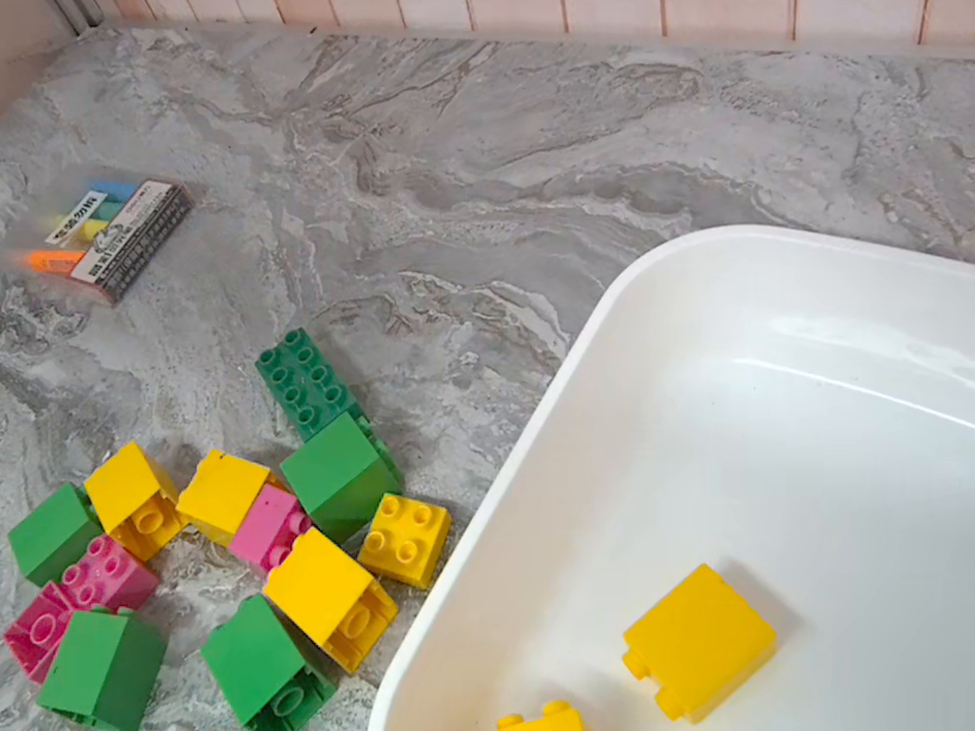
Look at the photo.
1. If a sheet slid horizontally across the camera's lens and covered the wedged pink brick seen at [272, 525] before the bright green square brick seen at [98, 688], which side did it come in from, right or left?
Right
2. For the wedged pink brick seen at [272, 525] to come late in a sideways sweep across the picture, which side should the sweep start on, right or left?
Right
